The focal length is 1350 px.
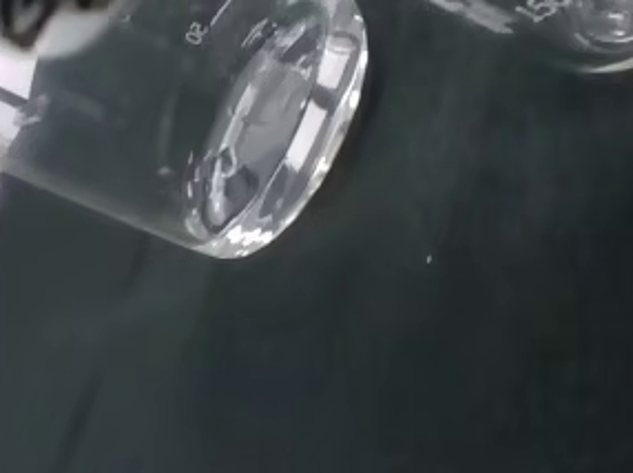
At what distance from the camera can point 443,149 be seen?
21.9cm

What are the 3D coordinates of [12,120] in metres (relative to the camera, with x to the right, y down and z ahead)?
(-0.061, -0.023, 0.266)

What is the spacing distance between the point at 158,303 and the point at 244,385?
0.067 meters

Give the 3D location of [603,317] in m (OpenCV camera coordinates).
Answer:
(0.035, 0.010, 0.166)

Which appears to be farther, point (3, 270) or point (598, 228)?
point (3, 270)

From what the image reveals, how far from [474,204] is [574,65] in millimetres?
29

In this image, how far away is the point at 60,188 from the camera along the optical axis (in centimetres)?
27.5

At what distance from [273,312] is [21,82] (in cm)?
6.9

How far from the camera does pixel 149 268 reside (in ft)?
1.087

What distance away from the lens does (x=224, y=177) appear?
27.9 cm

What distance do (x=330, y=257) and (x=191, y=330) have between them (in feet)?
0.189

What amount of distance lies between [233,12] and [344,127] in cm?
4.4

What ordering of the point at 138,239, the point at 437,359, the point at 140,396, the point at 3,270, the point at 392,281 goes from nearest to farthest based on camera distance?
the point at 437,359 → the point at 392,281 → the point at 140,396 → the point at 138,239 → the point at 3,270

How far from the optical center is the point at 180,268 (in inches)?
12.19

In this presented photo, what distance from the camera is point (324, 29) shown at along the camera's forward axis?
0.267 meters

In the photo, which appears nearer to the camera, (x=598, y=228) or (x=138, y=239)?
(x=598, y=228)

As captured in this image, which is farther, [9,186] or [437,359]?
[9,186]

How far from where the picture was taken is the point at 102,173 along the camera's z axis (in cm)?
27.7

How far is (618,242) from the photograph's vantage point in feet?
0.555

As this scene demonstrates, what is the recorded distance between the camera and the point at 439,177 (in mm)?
217

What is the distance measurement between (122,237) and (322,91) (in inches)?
4.57

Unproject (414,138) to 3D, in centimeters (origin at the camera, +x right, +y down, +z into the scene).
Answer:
(1.7, -1.7, 23.0)

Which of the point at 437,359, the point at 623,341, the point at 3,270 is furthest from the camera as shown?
the point at 3,270
